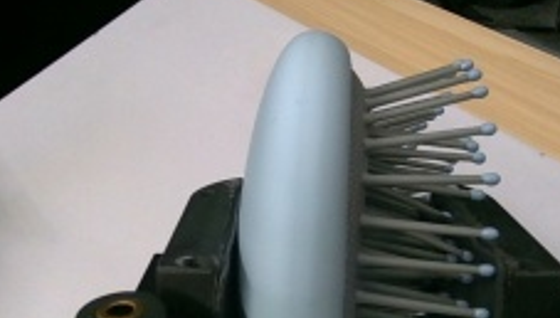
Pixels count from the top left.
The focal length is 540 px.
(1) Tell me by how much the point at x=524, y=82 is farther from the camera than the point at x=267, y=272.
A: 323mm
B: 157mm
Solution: A
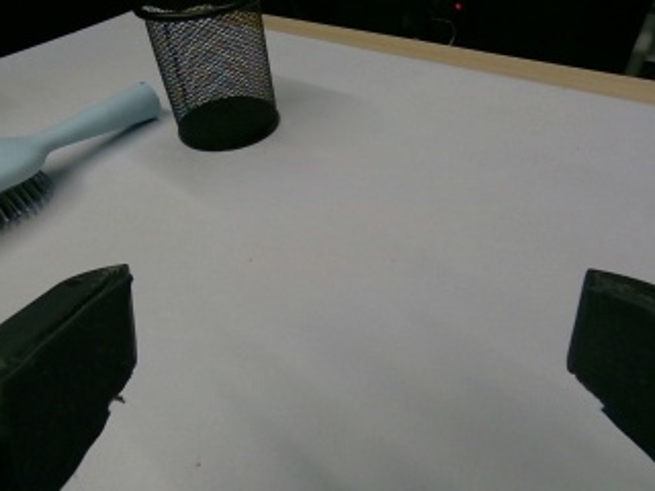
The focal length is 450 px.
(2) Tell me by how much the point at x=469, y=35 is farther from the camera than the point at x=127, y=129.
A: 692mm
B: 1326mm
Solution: B
